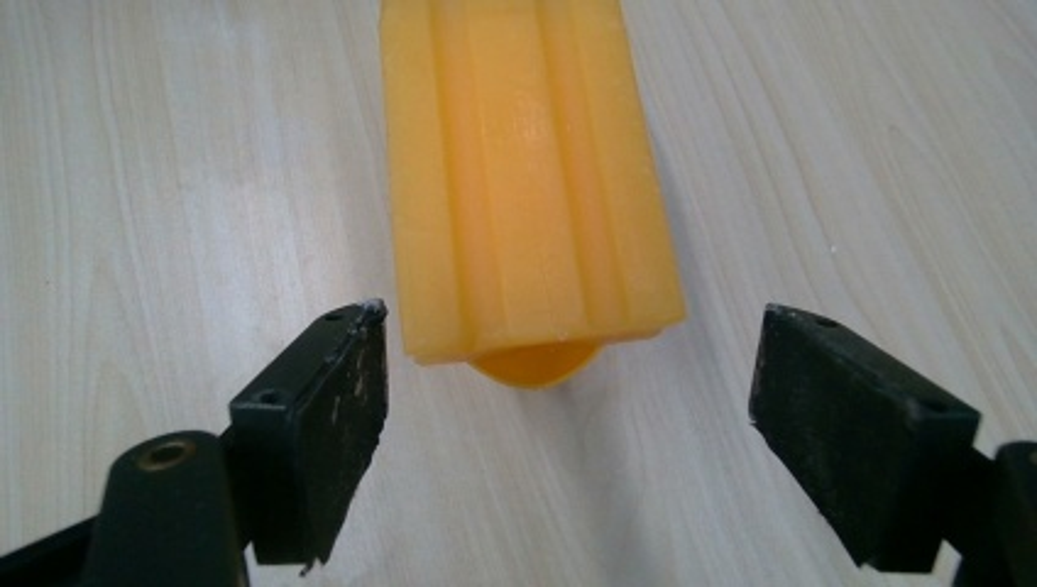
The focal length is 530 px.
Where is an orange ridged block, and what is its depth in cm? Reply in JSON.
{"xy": [539, 277], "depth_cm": 13.4}
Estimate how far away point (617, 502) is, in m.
0.204
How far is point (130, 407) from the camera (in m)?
0.206
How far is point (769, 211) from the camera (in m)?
0.234
